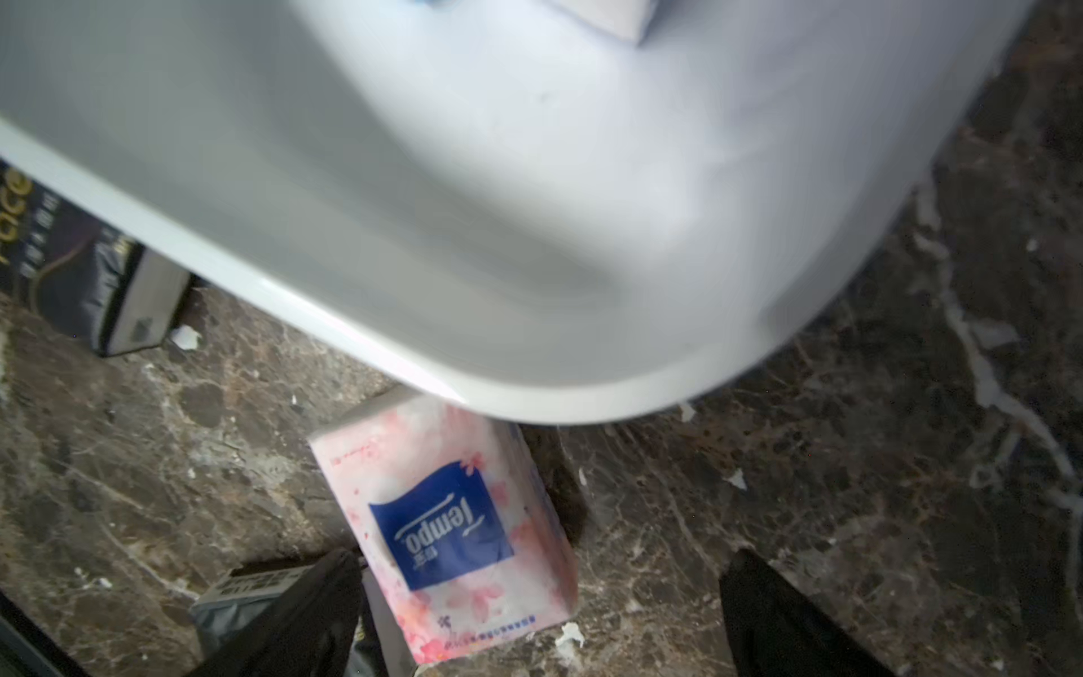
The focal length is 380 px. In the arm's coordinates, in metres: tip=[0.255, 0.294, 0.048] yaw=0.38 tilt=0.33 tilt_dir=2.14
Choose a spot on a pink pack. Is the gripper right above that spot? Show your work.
Pink pack: at (450, 528)
Going straight down, the gripper lands at: (540, 539)
Offset right in the image ≈ -0.025 m
Offset up in the image ≈ 0.003 m
Image right, in the arm's axes = (cos(yaw), sin(yaw)) = (cos(0.38), sin(0.38)) = (0.929, 0.371)
Image up, in the arm's axes = (-sin(yaw), cos(yaw)) = (-0.371, 0.929)
Move = offset right × image right + offset up × image up = -0.025 × (0.929, 0.371) + 0.003 × (-0.371, 0.929) = (-0.024, -0.006) m
Goal = tip + move = (0.255, 0.294) + (-0.024, -0.006) = (0.231, 0.288) m
Distance to move = √((-0.024)² + (-0.006)²) = 0.025 m
Lined up (within 0.02 m)? 0.025 ≥ 0.02, so no
